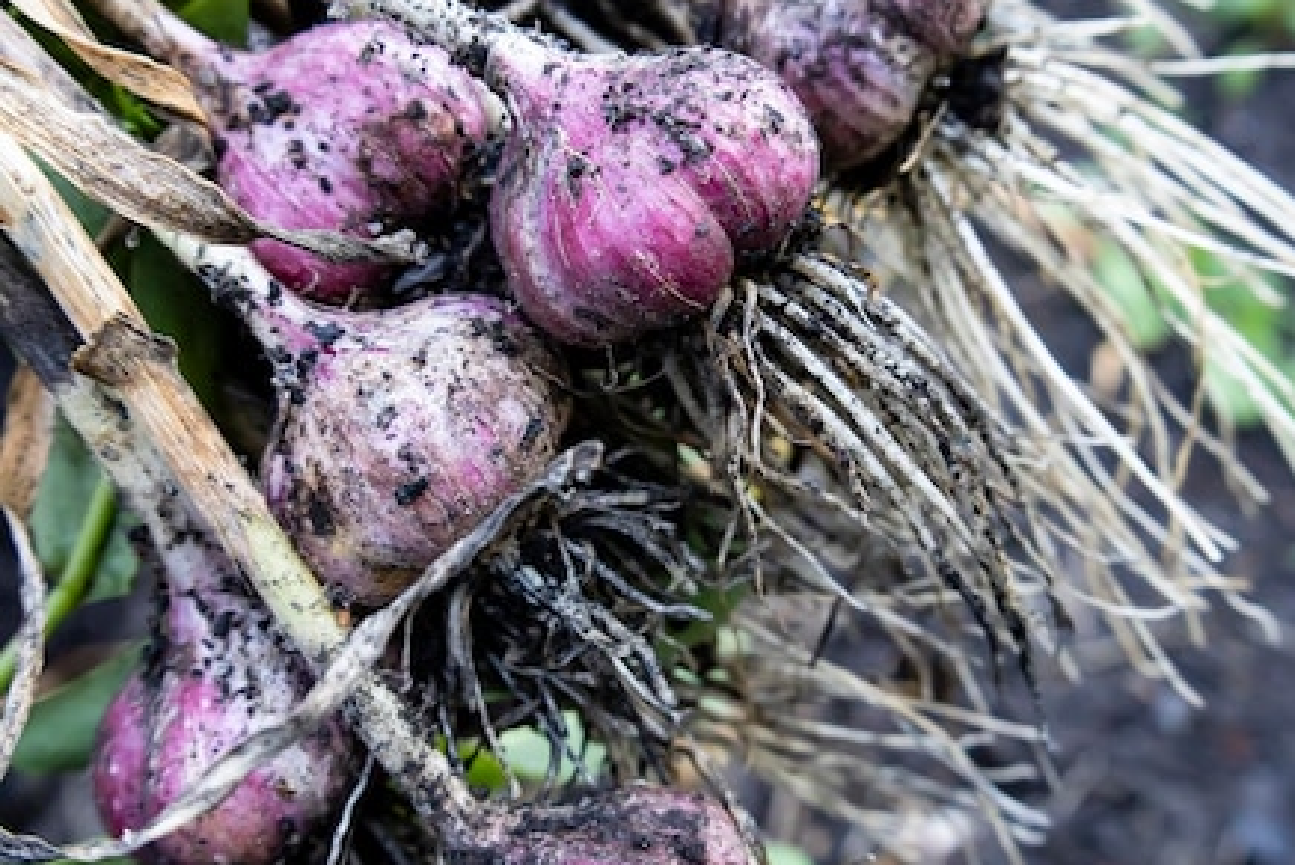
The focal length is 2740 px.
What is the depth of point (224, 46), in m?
0.437
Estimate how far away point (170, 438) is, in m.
0.412
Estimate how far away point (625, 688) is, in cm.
43.6
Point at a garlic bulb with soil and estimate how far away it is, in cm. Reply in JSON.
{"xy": [393, 423], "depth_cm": 40.9}
